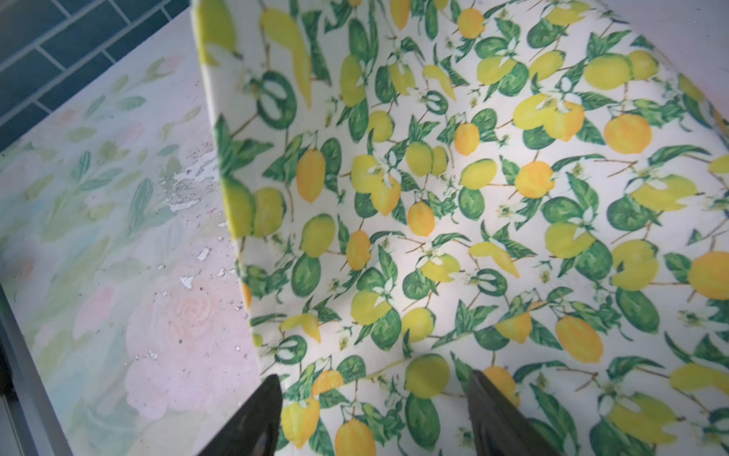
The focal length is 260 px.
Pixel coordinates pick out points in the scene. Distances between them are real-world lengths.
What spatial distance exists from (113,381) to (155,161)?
212 millimetres

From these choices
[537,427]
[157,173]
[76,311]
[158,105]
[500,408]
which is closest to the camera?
[500,408]

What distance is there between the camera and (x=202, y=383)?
0.18 metres

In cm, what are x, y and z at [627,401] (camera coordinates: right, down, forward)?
(12.2, 7.3, 12.0)

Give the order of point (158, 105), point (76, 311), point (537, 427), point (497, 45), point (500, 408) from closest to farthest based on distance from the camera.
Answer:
1. point (500, 408)
2. point (537, 427)
3. point (497, 45)
4. point (76, 311)
5. point (158, 105)

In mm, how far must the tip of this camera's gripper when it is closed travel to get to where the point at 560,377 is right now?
105

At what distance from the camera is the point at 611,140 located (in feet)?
0.49

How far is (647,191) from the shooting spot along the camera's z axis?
0.14m

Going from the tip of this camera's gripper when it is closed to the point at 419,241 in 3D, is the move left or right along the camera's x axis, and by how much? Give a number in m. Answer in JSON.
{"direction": "right", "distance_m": 0.035}

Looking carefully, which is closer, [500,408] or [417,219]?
[500,408]

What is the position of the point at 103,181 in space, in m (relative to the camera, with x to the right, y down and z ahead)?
(-0.306, -0.058, 0.296)

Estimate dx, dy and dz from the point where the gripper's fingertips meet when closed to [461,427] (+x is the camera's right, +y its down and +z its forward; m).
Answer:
(0.048, 0.041, 0.036)

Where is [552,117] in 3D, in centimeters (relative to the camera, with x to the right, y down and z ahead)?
(11.8, -7.0, 16.3)

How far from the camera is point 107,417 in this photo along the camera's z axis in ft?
0.61

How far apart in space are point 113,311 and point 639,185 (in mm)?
390

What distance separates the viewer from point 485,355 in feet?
0.47

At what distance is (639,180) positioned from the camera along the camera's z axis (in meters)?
0.14

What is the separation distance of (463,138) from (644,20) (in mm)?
254

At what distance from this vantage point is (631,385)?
0.402 ft

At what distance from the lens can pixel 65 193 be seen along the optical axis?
29.9 cm

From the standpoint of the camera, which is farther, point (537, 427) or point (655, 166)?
point (655, 166)

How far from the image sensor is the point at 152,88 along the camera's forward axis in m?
0.37

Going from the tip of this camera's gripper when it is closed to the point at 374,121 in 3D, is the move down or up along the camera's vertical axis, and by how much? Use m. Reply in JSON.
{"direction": "up", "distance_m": 0.109}

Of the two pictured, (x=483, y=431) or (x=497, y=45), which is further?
(x=497, y=45)

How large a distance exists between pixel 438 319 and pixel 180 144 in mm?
332

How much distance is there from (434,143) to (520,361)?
0.435ft

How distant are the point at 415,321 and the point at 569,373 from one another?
80 mm
